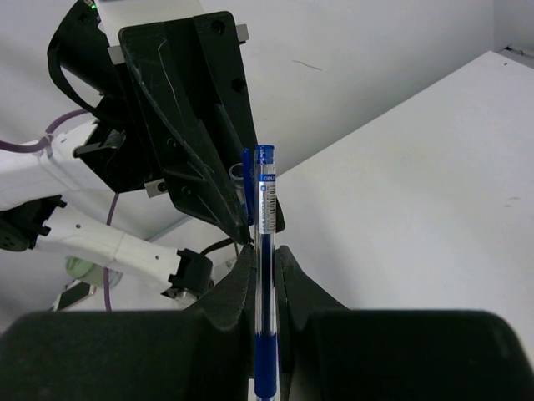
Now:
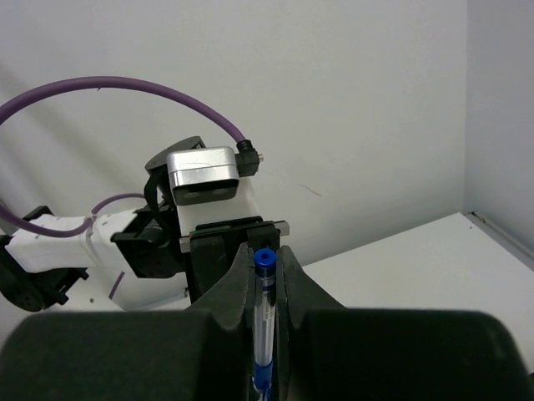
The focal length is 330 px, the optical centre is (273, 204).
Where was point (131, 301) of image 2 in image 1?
[151, 228]
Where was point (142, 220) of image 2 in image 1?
moved
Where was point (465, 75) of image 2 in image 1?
out of view
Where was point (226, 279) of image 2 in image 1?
on the gripper
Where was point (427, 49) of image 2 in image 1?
out of view
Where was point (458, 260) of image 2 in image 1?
[492, 104]
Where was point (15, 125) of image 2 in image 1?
out of view
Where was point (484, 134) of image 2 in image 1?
out of view
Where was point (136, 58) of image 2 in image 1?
out of view
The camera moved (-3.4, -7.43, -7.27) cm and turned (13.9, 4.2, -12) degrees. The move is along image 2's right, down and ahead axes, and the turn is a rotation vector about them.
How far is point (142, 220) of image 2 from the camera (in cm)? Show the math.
Match in image 1: it moved, so can't triangulate
Depth by eye ~ 36.6 cm
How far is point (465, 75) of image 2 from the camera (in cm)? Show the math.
Match in image 1: out of view, so can't triangulate
Depth by eye ~ 78.5 cm
